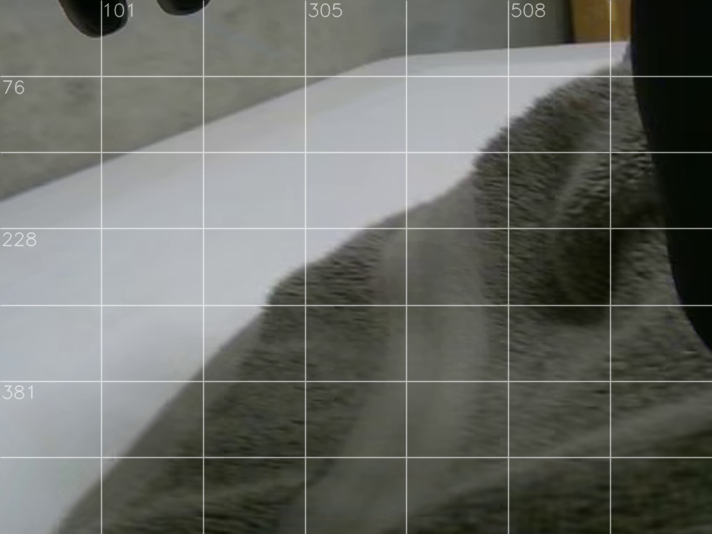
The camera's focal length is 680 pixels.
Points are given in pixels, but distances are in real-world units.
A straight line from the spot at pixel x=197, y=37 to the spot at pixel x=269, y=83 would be 11.1 centimeters long.
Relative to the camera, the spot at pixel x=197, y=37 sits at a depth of 74.2 centimeters.
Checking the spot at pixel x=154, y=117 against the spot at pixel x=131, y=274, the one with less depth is the spot at pixel x=131, y=274.
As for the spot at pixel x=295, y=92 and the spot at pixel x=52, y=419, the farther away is the spot at pixel x=295, y=92.
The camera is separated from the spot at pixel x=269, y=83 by 82.2 centimeters.
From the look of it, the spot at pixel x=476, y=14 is 109.9 centimeters from the camera.
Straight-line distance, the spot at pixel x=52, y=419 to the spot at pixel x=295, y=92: 63.7 centimeters.
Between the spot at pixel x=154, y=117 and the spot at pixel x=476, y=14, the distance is 62.1 centimeters.
